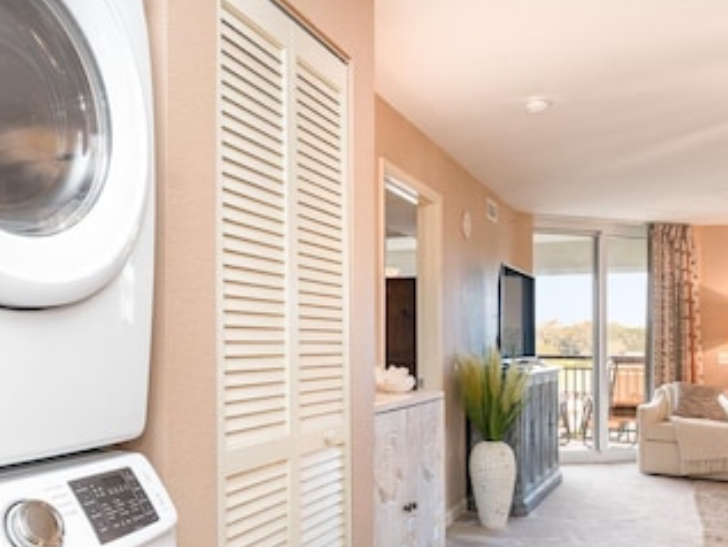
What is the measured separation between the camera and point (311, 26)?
6.87ft

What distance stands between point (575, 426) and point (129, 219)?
292 inches

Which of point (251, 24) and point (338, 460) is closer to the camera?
point (251, 24)

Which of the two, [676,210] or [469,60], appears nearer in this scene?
[469,60]

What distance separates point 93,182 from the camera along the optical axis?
1.09m

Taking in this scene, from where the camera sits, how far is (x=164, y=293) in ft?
4.54

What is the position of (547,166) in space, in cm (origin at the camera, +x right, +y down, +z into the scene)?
(122, -70, 554)

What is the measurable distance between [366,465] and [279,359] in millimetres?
656

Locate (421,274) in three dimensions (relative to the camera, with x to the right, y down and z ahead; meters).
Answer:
(0.33, 0.02, 4.75)

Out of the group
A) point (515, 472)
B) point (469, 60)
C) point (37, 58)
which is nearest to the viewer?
point (37, 58)

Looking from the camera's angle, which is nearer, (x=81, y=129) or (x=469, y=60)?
(x=81, y=129)

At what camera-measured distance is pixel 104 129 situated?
111 centimetres

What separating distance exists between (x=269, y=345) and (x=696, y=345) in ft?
23.4

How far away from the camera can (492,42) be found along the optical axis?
332 cm

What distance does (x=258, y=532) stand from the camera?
169 centimetres

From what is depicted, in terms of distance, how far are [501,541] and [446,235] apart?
185cm

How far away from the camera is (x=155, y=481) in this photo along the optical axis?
1139 mm

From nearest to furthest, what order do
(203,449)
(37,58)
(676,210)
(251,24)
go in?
(37,58) < (203,449) < (251,24) < (676,210)

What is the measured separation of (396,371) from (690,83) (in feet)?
6.24

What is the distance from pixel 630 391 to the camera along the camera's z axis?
8152mm

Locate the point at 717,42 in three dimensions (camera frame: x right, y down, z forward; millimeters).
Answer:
(1384, -897, 3360)

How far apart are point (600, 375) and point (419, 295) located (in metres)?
3.66

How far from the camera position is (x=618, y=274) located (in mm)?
8153
